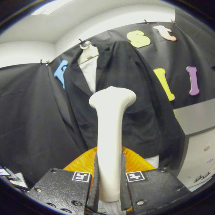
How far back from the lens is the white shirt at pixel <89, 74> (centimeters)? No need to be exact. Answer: Its depth is about 40 centimeters.
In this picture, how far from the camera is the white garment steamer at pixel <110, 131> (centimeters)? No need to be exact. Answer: Its depth is about 12 centimeters.
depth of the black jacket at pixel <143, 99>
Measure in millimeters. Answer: It's 332 millimeters away.
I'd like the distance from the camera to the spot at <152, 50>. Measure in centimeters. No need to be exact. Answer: 62 centimeters or so.
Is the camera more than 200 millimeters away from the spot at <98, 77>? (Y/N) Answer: Y
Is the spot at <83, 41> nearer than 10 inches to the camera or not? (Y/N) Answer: N
